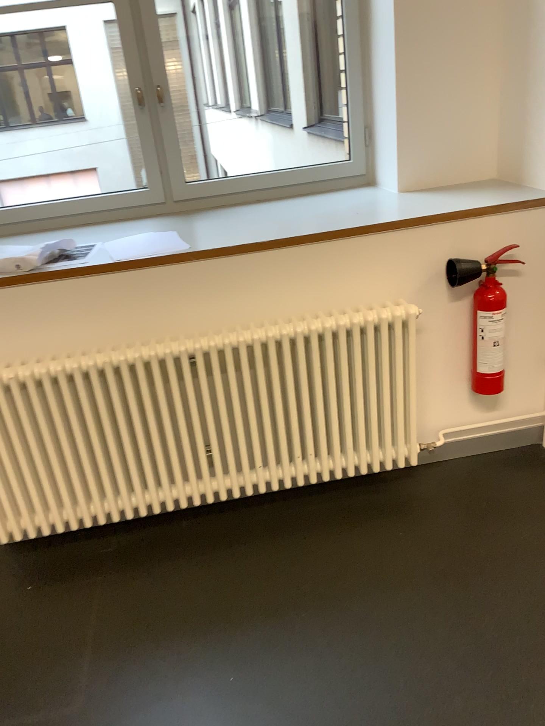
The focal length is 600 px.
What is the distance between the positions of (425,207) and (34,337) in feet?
4.60

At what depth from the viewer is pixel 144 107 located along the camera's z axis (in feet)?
7.82

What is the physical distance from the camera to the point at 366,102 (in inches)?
98.8

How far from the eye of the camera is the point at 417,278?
6.77ft

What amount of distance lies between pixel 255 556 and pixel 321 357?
69 cm

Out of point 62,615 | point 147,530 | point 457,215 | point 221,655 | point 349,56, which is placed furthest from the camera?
point 349,56

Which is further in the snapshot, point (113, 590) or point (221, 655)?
point (113, 590)

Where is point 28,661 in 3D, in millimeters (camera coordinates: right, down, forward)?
(-687, 865, 1702)

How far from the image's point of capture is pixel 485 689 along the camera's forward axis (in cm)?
149

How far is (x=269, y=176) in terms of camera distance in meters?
2.64

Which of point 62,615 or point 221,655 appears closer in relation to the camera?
point 221,655

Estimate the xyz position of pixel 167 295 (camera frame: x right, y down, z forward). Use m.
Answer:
(-0.34, -0.19, 1.95)

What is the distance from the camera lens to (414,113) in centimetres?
229

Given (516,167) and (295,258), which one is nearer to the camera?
(295,258)

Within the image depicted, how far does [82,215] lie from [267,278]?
3.34ft

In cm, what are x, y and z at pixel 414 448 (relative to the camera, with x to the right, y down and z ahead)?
(51, 33, 216)

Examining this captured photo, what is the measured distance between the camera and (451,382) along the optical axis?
2238 mm

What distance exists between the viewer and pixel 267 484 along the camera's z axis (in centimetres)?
217

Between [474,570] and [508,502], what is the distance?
1.18 feet

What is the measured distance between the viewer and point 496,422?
7.64ft

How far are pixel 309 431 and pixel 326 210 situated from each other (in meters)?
0.84

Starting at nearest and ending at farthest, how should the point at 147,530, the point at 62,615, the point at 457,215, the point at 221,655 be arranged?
the point at 221,655 < the point at 62,615 < the point at 457,215 < the point at 147,530

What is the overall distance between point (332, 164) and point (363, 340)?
3.55ft
